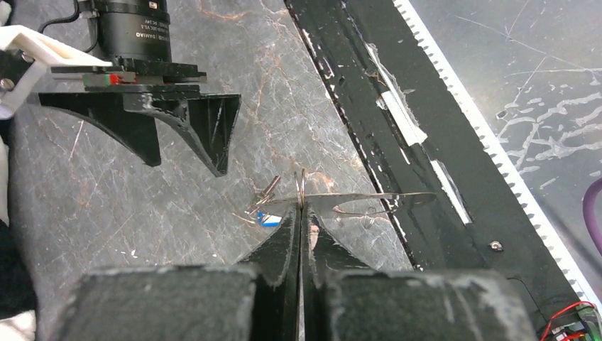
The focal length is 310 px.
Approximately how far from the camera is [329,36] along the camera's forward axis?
386 mm

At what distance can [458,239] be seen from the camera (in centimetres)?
30.3

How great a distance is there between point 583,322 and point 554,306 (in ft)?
0.065

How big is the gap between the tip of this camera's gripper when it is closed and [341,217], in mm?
202

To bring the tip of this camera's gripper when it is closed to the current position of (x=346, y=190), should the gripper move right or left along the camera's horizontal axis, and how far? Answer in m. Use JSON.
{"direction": "right", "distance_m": 0.048}

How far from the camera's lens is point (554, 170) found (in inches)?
11.42

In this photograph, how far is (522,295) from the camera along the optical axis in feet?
0.902

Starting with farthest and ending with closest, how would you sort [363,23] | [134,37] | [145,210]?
[145,210] > [363,23] > [134,37]

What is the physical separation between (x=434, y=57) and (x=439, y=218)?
7.02 inches

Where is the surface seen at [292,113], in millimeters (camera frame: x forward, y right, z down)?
(383, -17, -72)

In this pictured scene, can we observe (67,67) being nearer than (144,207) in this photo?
Yes

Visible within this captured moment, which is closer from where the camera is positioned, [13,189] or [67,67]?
[67,67]

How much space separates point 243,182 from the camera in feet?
1.267

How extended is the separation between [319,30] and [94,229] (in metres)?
0.422

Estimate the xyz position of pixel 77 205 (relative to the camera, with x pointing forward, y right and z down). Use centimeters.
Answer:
(46.1, -34.7, 5.2)

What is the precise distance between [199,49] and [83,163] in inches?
9.99

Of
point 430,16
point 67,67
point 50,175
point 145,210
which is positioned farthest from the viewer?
point 50,175

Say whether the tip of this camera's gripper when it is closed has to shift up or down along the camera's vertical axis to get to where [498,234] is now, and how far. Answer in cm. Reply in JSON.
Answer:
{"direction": "down", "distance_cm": 4.2}

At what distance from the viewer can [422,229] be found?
0.316 m

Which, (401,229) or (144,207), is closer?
(401,229)

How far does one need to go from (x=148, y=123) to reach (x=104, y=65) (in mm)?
117

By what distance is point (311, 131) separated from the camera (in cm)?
37.2

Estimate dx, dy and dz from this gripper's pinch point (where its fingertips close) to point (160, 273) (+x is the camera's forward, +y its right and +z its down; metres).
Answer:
(-0.116, -0.014, -0.007)

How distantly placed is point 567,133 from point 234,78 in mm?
381

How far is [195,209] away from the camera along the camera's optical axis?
0.400 m

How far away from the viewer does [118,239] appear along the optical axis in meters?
0.427

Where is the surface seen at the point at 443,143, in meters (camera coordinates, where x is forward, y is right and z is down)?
(0.323, 0.145, -0.030)
